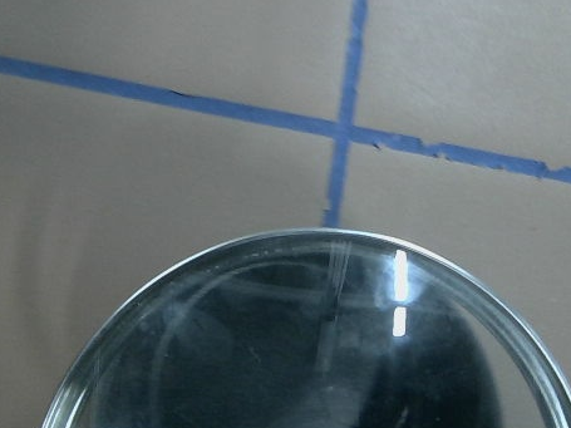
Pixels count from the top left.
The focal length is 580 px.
Q: In this picture, how far from the camera is point (481, 224)?
[A] 720 mm [B] 352 mm
A: B
Q: If you measured straight from point (59, 113) to point (57, 168) with a ruler, what would you get?
[A] 52 mm [B] 32 mm
A: B
Q: From where this photo was taken, how far away is point (122, 57)?
[A] 341 mm [B] 623 mm
A: A
Q: What is the distance between the camera and point (57, 168)?
[A] 985 mm [B] 332 mm [C] 1696 mm [D] 572 mm
A: B
Q: distance from point (131, 281) to point (481, 224)?
[A] 209 mm [B] 127 mm
A: A
Q: What is the depth value of point (131, 281)?
[A] 330 mm [B] 1207 mm [C] 632 mm
A: A
